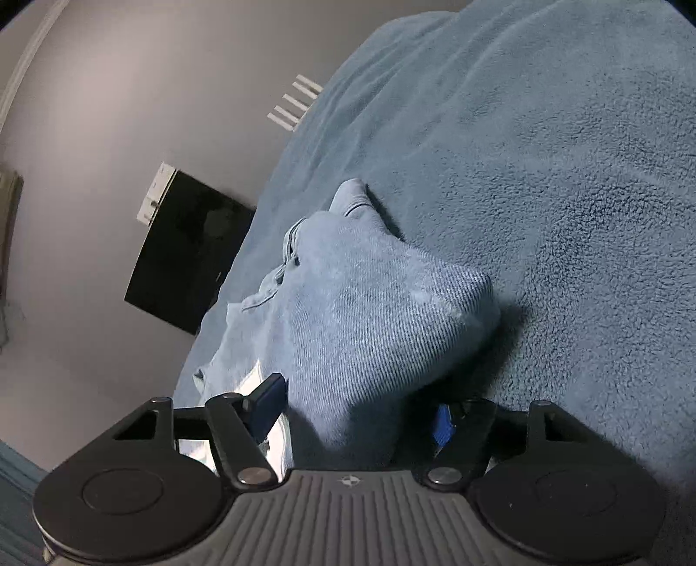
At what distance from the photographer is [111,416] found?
2.007m

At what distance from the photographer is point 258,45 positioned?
52.28 inches

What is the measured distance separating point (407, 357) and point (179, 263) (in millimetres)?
1834

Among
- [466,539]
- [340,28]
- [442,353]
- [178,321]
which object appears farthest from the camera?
[178,321]

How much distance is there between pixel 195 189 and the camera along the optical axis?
4.890ft

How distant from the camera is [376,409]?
0.112 meters

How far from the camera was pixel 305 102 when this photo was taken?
1507 millimetres

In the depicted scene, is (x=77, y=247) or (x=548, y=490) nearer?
(x=548, y=490)

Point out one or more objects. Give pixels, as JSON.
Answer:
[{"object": "blanket", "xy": [543, 174]}]

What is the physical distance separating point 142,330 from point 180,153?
1.206 meters

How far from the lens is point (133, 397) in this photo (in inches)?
83.40

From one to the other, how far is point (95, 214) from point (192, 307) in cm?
92.7

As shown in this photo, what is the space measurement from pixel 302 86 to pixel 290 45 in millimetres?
285

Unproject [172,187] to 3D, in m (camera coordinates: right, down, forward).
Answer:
(-0.933, -0.614, 1.443)

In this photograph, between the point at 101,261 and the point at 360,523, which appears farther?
the point at 101,261

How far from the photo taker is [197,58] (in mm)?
1294

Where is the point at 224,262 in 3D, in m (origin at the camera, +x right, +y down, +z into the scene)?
(-0.704, -0.238, 1.717)

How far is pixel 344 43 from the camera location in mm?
1385
